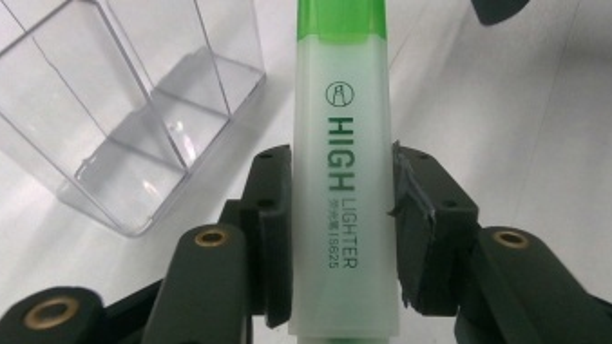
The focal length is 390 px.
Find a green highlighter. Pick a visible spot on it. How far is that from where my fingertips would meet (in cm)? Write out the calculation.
Where the fingertips would meet: pixel (330, 200), depth ≈ 10.8 cm
Green highlighter: pixel (343, 324), depth ≈ 8.0 cm
Forward = object depth - fingertip depth = 8.0 - 10.8 = -2.8 cm
Right of the fingertips ≈ 0.1 cm
Down from the fingertips ≈ 2.6 cm
Distance = √(forward² + right² + down²) = √((-2.8)² + 0.1² + 2.6²) = 3.8 cm
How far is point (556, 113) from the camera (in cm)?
21.6
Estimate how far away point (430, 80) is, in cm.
23.1
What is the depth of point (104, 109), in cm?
14.2
